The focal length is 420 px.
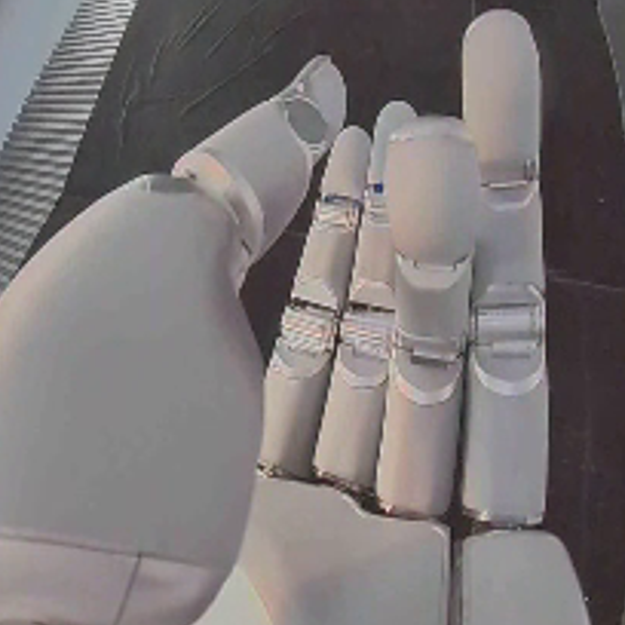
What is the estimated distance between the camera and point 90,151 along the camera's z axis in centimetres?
104.5

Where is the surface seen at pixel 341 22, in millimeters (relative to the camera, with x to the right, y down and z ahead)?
(96, -605, 994)

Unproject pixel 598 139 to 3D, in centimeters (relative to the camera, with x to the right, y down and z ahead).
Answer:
(62.6, -26.6, 76.4)

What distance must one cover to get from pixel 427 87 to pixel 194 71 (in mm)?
636

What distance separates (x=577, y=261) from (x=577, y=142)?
22.2 cm

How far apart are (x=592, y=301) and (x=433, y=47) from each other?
581mm

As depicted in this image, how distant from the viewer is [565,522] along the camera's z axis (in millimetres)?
604

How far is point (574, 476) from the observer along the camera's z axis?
62.2 centimetres

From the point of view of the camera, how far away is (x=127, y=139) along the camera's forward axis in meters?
1.02

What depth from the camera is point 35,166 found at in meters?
1.09

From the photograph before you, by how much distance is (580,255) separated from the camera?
2.350 ft

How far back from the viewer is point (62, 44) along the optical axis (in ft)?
4.33

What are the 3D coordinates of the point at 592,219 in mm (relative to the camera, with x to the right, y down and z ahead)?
(556, -125, 727)

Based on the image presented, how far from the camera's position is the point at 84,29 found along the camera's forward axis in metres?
1.31

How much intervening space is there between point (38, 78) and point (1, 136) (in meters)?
0.24

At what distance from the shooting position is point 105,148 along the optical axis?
1030mm

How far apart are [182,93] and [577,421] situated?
1.10 metres

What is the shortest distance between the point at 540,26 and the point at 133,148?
1.09 meters
